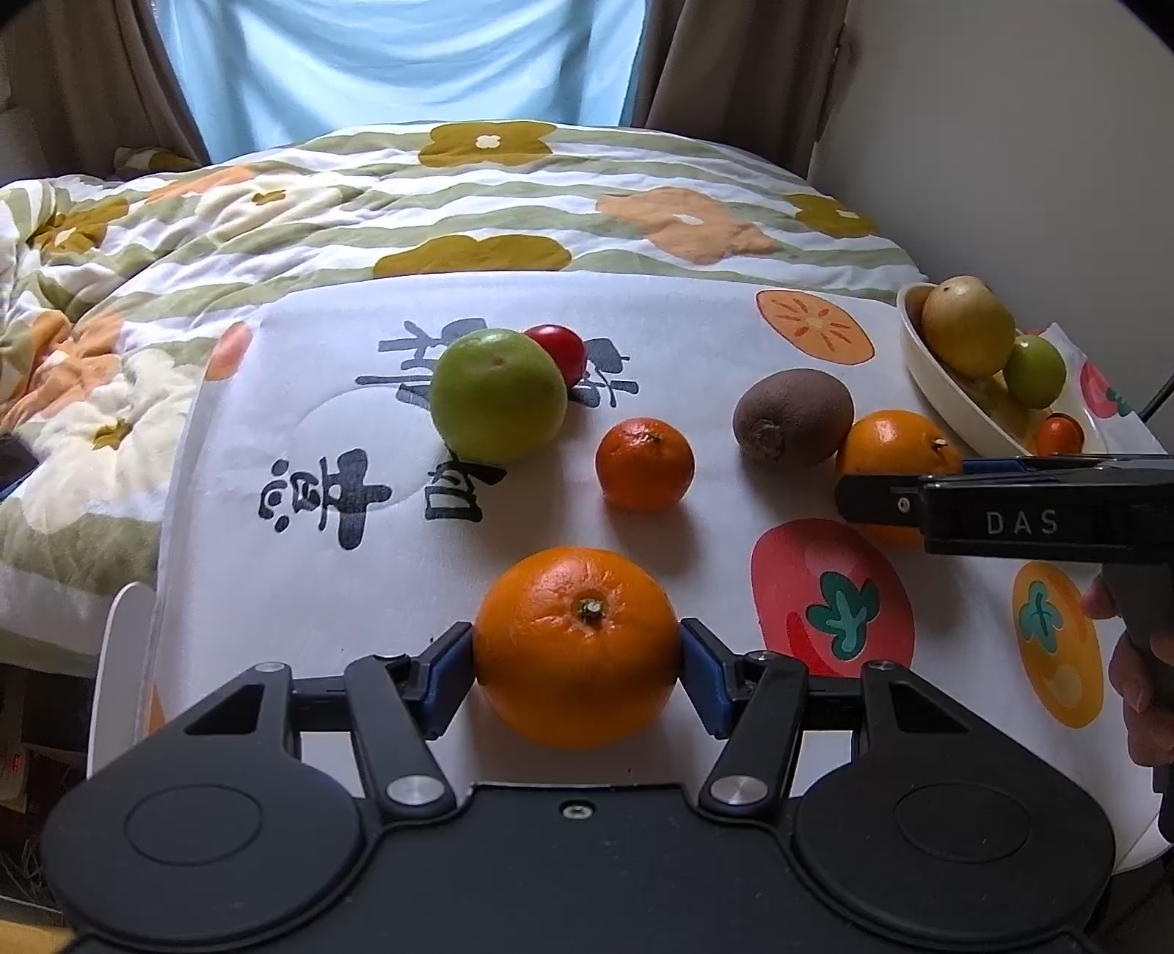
Q1. For an arm entering from the right edge of the camera's view, which of the red tomato at pixel (833, 607) or the green apple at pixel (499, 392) is first in line?
A1. the red tomato

Q2. Suppose a sheet of paper hides the photo's left half. Would most of the red tomato at pixel (833, 607) be hidden?
A2. no

Q3. Is it wrong to say that the kiwi sits left of the green apple from the camera's point of view?
A3. yes

Q4. Suppose the wrist-camera picture is spun 180 degrees. Of the green apple or the red tomato at pixel (833, 607), which ends up closer to the image's top?
A4. the red tomato

